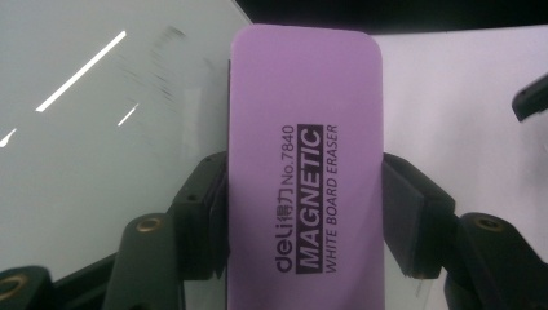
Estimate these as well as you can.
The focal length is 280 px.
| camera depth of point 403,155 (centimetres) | 29 |
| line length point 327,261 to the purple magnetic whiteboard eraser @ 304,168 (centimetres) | 3 |
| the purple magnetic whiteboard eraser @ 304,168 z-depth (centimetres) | 9 |
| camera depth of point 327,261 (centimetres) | 9 |
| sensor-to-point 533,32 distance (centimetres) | 33 |
